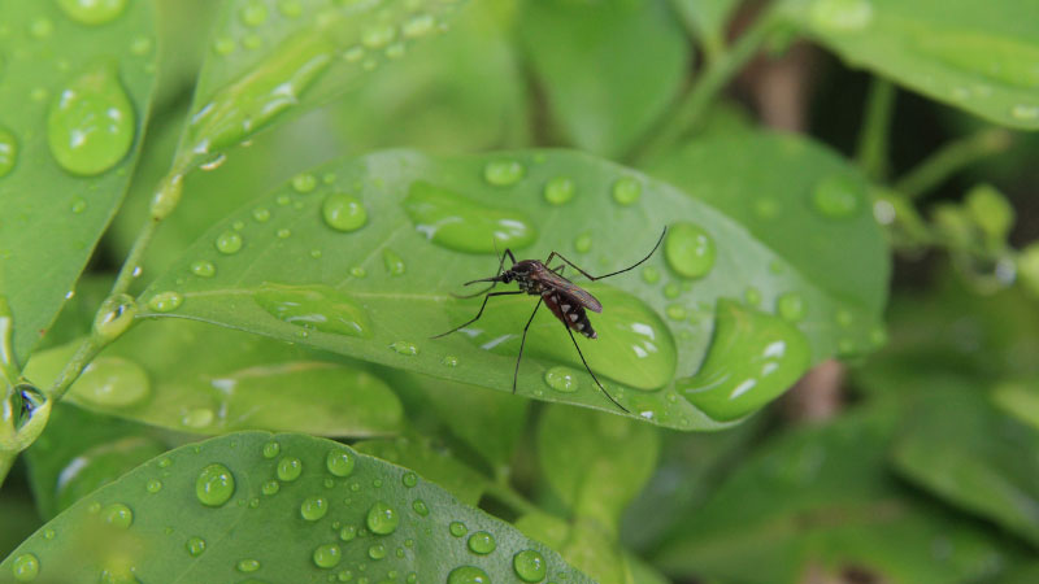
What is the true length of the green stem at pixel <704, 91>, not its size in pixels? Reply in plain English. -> Approximately 1.3 cm.
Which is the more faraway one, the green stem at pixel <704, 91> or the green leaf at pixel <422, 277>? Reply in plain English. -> That's the green stem.
